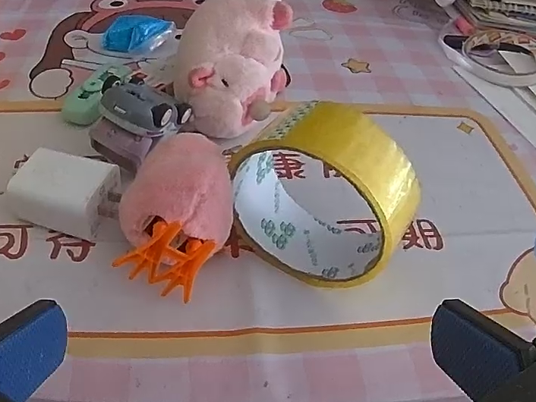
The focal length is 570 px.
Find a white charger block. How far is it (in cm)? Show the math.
Location: (58, 190)
Edges: (50, 231), (75, 154)
Size in the image = sqrt((75 - 50)**2 + (231 - 154)**2) = 81 px
True size ~ 4.5 cm
Distance from the camera = focal length * true size / size in the image = 570 * 4.5 / 81 = 31.7 cm
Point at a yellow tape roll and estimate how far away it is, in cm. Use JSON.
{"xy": [328, 198], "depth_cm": 34.5}
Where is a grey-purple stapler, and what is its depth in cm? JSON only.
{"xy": [134, 114], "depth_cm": 31.4}
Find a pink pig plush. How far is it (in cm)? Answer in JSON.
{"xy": [233, 69], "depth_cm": 35.6}
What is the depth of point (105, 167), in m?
0.307
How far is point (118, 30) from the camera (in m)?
0.456
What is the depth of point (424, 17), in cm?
59.2
